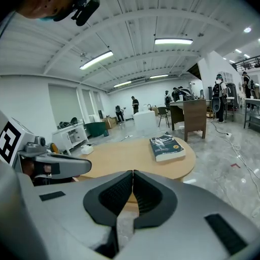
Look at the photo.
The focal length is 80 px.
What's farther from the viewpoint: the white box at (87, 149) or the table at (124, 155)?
The white box, by depth.

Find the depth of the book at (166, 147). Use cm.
43.8 cm from the camera.

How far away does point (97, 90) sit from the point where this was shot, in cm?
Somewhere near 451.8 cm.

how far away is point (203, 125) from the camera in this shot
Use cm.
108.9 cm, roughly.

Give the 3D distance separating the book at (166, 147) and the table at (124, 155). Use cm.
Close to 31.0 cm.

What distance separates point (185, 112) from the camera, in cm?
Somewhere near 111.2 cm.

